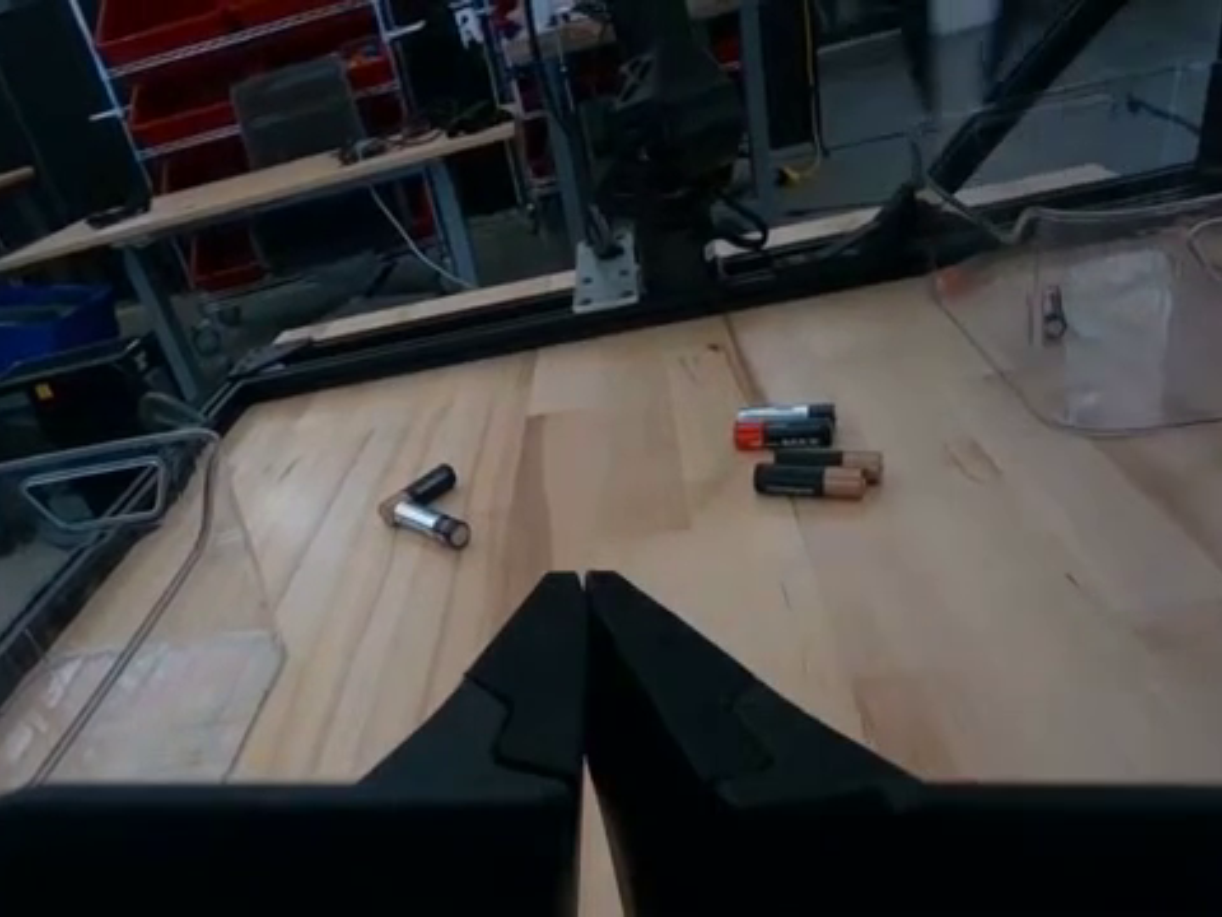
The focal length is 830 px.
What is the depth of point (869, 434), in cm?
42.6
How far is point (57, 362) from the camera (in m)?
2.343
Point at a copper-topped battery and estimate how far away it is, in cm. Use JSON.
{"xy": [780, 480], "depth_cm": 39.5}
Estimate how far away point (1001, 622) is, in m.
0.298
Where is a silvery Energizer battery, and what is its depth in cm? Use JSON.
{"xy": [418, 518], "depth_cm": 44.2}
